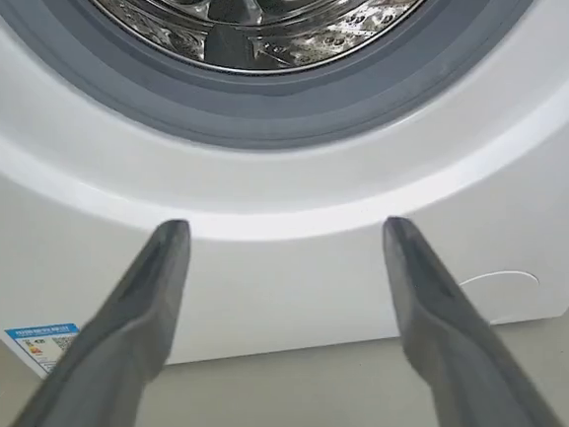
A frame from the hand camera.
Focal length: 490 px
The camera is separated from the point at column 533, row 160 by 36.5 cm.
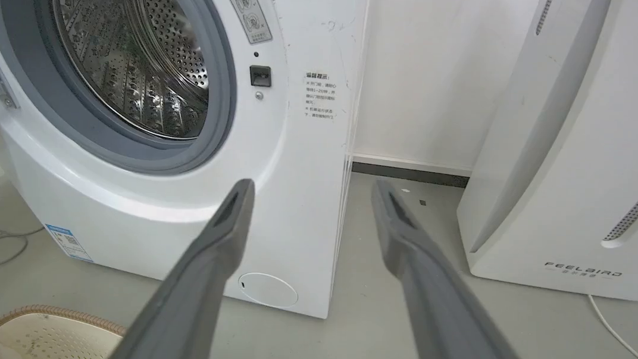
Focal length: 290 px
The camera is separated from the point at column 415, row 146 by 90.3 cm.
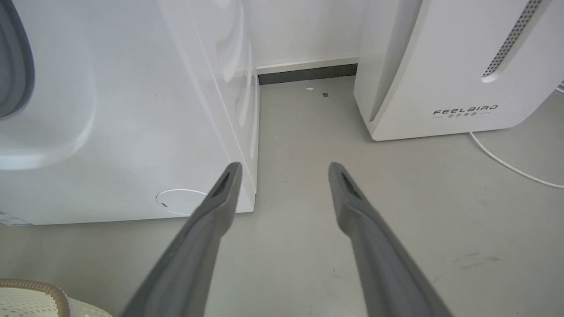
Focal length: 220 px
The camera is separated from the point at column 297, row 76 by 81.3 cm.
